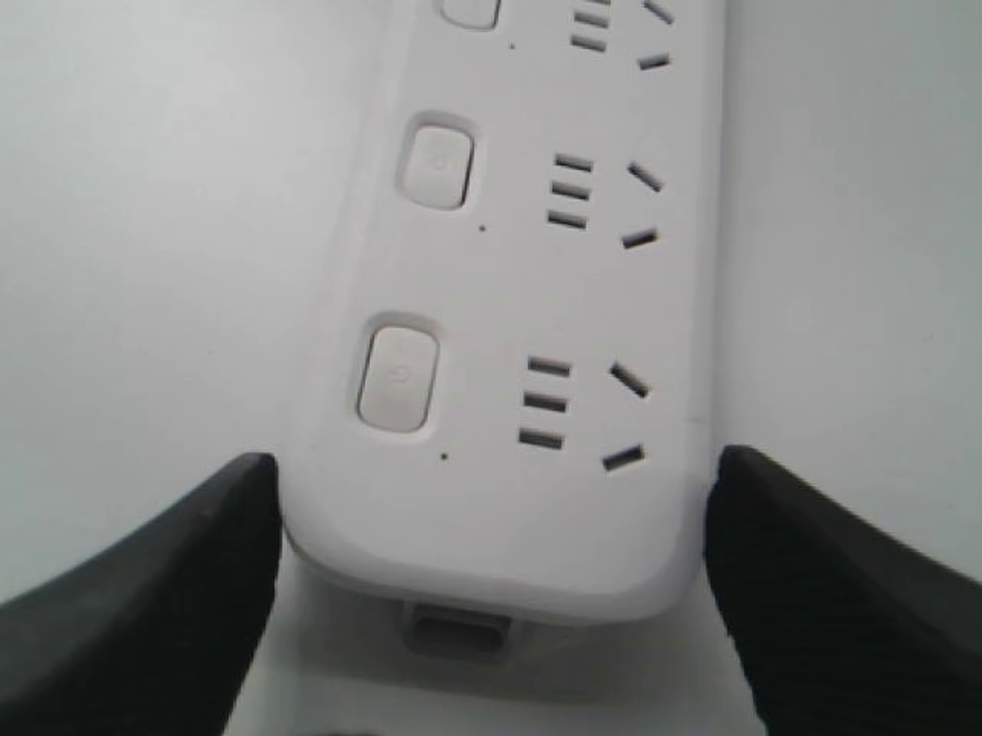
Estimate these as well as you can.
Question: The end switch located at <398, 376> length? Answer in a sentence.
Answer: I make the end switch located at <398, 376> about 1.8 cm.

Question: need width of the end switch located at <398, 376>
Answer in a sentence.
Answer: I'd put it at 1.1 cm.

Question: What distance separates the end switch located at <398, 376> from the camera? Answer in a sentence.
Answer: That's 12.3 cm.

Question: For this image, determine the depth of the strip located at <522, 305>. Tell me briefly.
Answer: Roughly 13.2 cm from the viewpoint.

